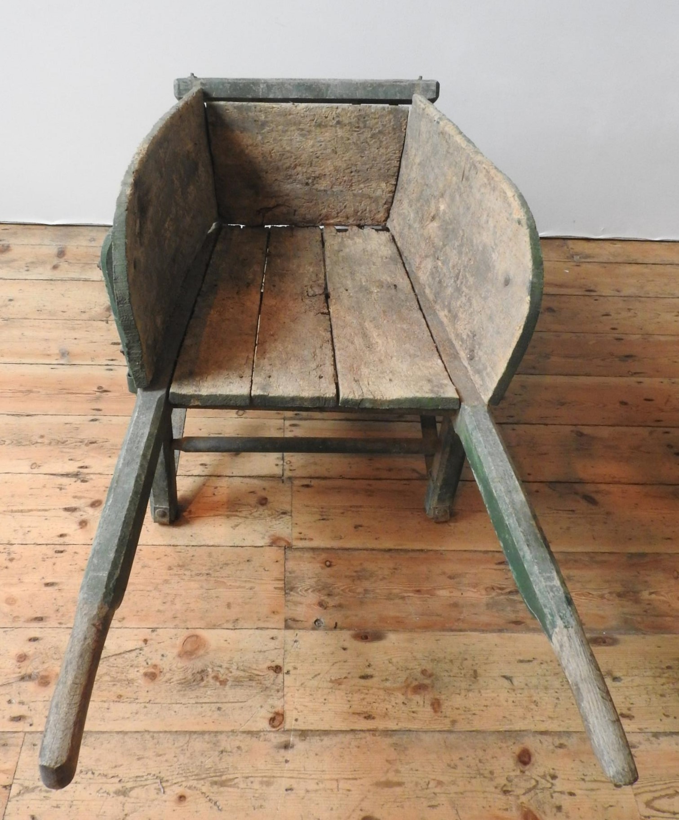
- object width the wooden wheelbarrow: 0.57m
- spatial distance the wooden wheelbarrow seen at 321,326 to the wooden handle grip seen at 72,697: 0.63m
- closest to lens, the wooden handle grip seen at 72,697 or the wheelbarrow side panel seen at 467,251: The wooden handle grip
